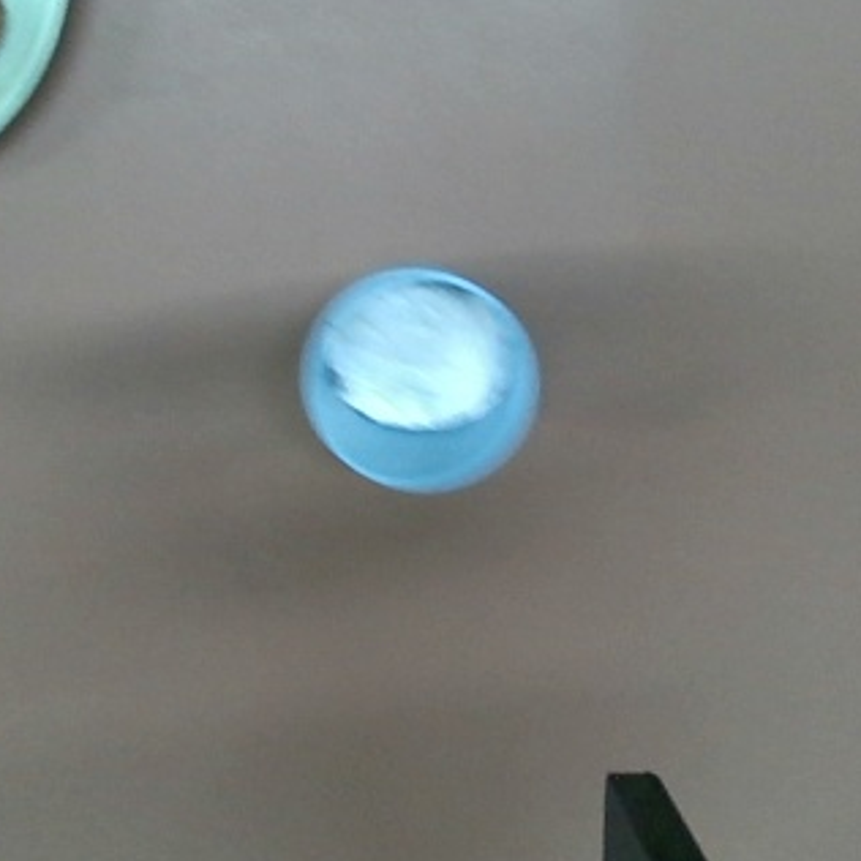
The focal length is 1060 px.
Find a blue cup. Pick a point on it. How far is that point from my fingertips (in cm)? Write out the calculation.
Where the fingertips would meet: pixel (296, 798), depth ~ 16.4 cm
Blue cup: pixel (418, 366), depth ~ 43.3 cm
Ahead = object depth - fingertip depth = 43.3 - 16.4 = 26.9 cm
Right of the fingertips ~ 3.3 cm
Down from the fingertips ~ -7.5 cm
Distance = sqrt(ahead**2 + right**2 + down**2) = sqrt(26.9**2 + 3.3**2 + (-7.5)**2) = 28.1 cm
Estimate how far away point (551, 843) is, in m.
0.536
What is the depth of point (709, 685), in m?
0.516
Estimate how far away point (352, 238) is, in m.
0.460
